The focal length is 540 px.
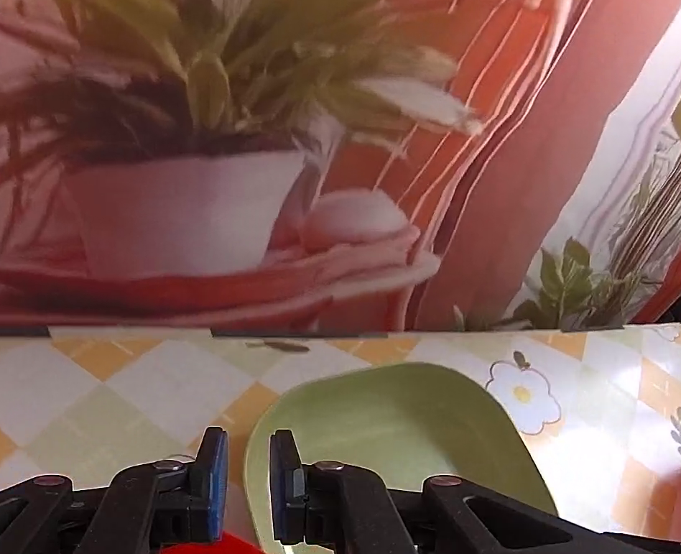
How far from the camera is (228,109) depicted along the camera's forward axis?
0.877ft

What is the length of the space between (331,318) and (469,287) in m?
0.151

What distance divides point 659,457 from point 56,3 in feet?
1.484

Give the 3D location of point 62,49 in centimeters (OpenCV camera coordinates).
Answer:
(-11.5, -10.1, 19.5)

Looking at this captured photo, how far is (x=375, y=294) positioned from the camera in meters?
0.447

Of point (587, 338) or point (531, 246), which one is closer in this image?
point (587, 338)

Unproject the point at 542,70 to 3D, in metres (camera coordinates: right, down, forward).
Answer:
(0.140, -0.138, 0.325)

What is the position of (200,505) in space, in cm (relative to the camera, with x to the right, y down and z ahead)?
(-2.6, 4.5, 9.6)

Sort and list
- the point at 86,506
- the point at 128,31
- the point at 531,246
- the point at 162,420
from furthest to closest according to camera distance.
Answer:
the point at 531,246
the point at 162,420
the point at 128,31
the point at 86,506

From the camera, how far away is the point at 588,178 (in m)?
0.448

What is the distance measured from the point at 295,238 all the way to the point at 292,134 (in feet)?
0.283

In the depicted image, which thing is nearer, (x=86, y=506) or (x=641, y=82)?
(x=86, y=506)

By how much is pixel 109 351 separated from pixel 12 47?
0.169 meters

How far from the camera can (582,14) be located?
11.53 inches

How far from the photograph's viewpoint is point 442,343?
35.5 centimetres

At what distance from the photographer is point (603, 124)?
0.399 meters

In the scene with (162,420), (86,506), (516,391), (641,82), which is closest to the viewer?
(86,506)

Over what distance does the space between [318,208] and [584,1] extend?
0.231 metres

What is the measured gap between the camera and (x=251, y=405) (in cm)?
27.3

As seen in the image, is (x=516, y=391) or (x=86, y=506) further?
(x=516, y=391)

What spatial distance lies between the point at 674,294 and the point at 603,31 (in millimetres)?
526

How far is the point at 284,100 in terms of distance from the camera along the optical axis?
277 millimetres

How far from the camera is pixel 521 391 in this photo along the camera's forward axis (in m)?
0.336
